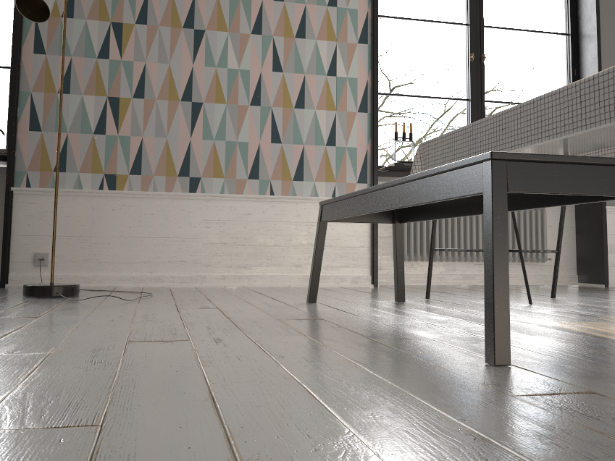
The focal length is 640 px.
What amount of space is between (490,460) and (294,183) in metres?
3.59

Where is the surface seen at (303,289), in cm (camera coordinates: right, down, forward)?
(-2, 36, 400)

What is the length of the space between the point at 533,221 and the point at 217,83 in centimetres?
256

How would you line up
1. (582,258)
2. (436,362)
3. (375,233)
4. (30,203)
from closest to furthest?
(436,362) < (30,203) < (375,233) < (582,258)

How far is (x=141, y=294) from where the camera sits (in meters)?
3.33

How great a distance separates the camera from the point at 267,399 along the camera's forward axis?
1016 mm

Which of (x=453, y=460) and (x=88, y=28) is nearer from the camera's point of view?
(x=453, y=460)

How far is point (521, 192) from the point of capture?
4.67 feet

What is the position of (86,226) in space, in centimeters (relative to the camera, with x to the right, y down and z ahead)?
(-136, -2, 394)

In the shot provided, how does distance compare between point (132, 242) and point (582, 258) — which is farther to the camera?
point (582, 258)

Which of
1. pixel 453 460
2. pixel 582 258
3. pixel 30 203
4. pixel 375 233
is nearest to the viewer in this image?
pixel 453 460

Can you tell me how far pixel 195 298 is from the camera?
10.0ft

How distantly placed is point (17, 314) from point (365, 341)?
51.0 inches

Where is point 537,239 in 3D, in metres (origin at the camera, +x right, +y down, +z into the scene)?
(1.74, 0.07, 4.90)

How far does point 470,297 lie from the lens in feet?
11.2

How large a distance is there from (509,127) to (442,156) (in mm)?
575

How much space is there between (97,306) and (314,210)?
1922 mm

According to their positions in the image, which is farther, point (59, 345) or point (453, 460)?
point (59, 345)

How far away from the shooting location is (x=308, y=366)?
4.26ft

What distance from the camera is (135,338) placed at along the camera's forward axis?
1.68m

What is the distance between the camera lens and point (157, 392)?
3.48 feet

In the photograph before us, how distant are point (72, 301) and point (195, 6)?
2218 mm

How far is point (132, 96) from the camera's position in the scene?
13.2 feet
